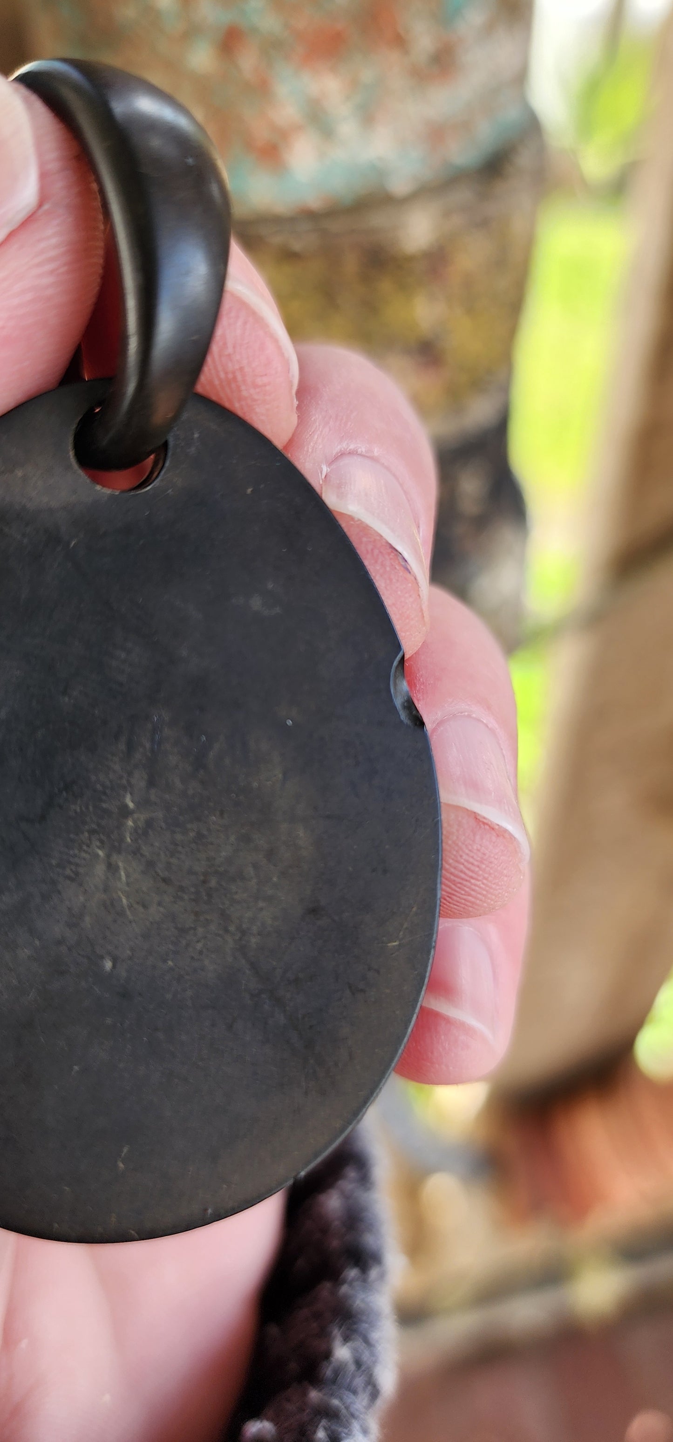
[request] How long would the pendant bail loop be if I held it up to a ruler? Reply in plain English.
[reply] Estimated 2.3 cm.
[request] How far into the scene is the drilled hole in pendant at (128, 475), counting from the camera? Reply in plain English.
[reply] Looks like 10.9 cm.
[request] What's the distance from my viewpoint to the pendant bail loop? Reply in plain English.
[reply] It's roughly 9.6 cm from the lens.
